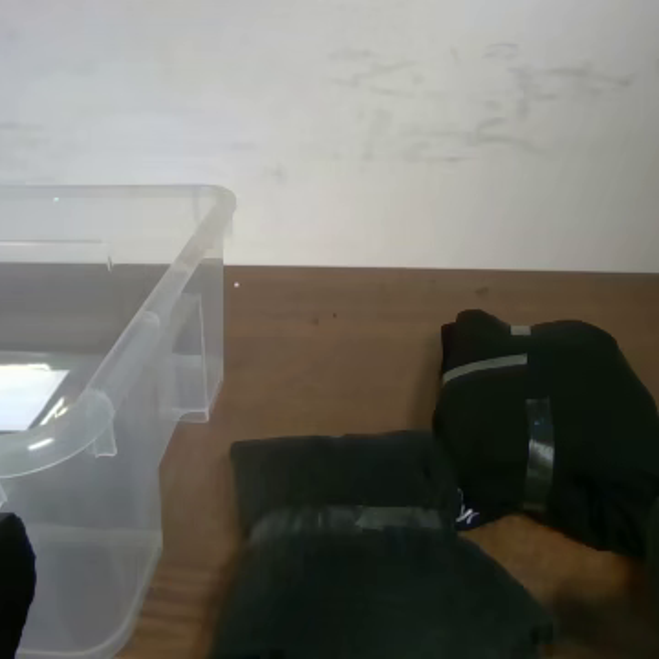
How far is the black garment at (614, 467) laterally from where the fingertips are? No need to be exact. Maybe 15 cm right.
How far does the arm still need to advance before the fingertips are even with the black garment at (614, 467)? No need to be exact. It's 17 cm.
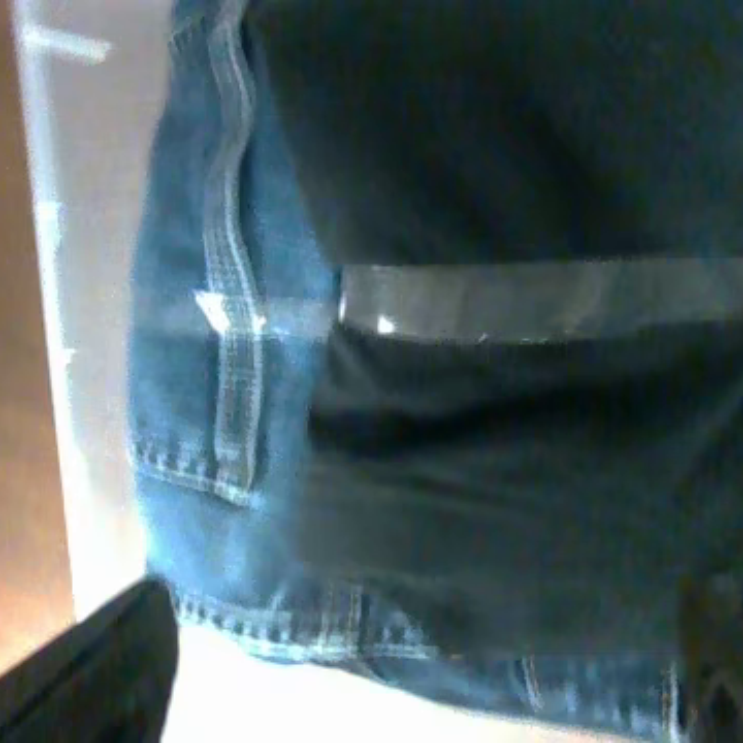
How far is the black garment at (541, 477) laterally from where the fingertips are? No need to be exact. Maybe 3 cm right.
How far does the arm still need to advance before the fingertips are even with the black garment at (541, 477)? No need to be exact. It's 6 cm.
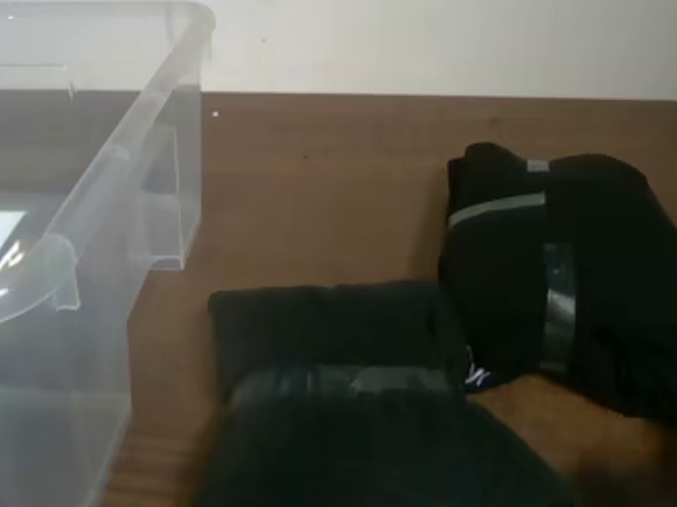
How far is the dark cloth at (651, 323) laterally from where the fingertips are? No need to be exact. Maybe 15 cm right.
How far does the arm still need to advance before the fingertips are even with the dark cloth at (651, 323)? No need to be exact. It's 17 cm.
